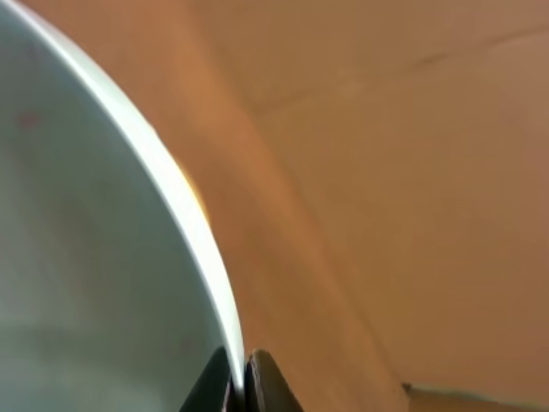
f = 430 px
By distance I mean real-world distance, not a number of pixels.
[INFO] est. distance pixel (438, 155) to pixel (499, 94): 89 millimetres
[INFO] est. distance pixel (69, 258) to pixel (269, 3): 367 millimetres
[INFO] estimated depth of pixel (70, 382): 116 millimetres
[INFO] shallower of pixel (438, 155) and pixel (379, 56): pixel (379, 56)
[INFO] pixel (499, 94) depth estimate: 422 millimetres
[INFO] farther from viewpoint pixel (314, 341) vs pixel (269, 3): pixel (314, 341)
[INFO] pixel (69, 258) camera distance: 110 millimetres
